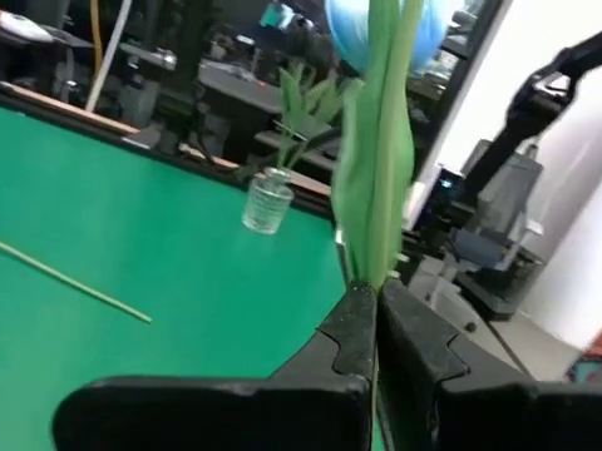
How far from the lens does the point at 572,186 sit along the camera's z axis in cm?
330.2

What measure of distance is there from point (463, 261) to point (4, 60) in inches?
134.24

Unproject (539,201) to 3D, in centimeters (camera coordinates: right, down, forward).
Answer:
(206.0, -21.0, 337.2)

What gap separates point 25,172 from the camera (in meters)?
0.594

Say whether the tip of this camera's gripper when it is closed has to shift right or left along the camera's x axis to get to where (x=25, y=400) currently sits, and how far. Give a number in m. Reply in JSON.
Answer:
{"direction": "left", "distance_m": 0.211}

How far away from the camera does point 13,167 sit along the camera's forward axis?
1.954ft

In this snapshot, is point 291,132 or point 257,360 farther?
point 291,132

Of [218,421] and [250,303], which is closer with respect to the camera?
[218,421]

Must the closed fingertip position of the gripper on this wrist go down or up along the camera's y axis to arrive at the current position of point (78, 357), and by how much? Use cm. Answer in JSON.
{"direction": "down", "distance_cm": 8.9}

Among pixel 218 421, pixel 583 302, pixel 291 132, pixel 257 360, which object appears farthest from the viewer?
pixel 583 302

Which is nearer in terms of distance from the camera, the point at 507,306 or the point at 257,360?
the point at 257,360

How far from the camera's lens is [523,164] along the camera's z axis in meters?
3.037

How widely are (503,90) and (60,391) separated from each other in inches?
140.15

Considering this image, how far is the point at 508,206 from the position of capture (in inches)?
120.42

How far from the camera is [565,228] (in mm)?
3409

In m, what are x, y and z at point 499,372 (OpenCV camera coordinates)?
(0.030, 0.022, 0.059)

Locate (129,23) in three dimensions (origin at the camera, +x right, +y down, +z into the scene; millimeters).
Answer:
(-485, -576, 1185)

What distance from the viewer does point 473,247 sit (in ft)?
9.988

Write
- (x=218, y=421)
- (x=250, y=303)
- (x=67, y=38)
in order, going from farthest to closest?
(x=67, y=38)
(x=250, y=303)
(x=218, y=421)

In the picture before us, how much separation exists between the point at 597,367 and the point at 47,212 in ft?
7.872

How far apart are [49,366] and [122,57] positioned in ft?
3.644

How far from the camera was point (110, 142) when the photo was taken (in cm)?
82.8

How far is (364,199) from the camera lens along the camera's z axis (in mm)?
110

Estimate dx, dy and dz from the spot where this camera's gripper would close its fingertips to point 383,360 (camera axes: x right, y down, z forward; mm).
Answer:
(0, 7, -26)

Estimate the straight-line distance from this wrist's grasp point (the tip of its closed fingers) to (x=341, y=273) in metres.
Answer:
0.583

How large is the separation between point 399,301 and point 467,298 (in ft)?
12.020

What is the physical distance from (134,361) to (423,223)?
77.6cm
